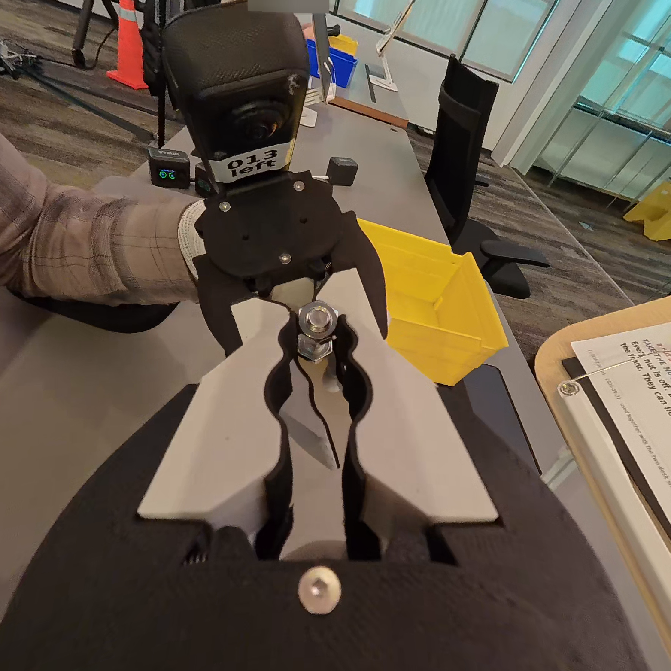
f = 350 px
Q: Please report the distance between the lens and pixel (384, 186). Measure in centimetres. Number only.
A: 109.8
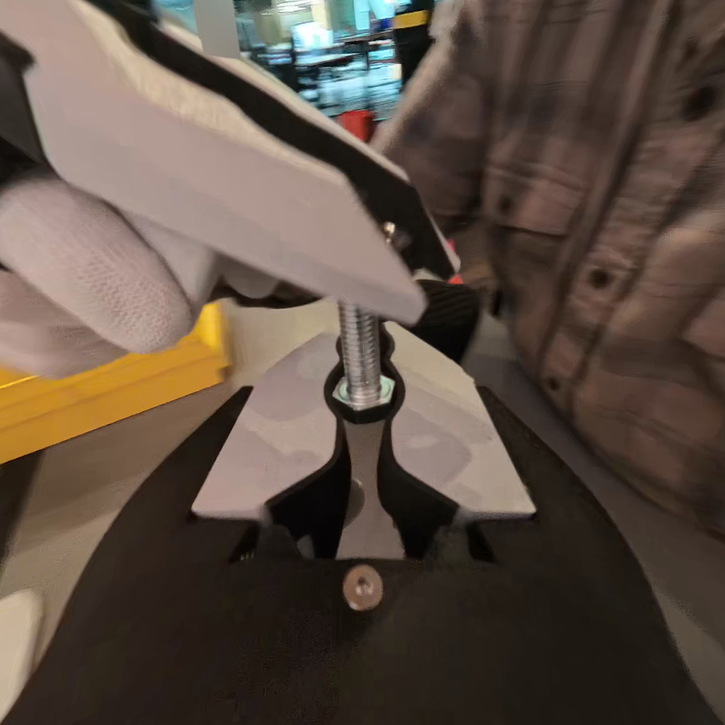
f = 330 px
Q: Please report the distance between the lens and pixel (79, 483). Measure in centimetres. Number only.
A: 35.7
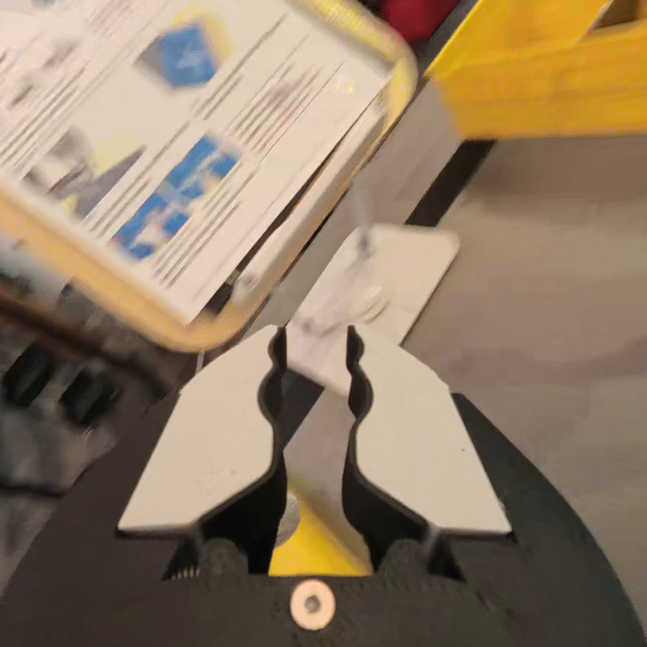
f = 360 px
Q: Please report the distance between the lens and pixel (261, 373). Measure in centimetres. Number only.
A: 9.8
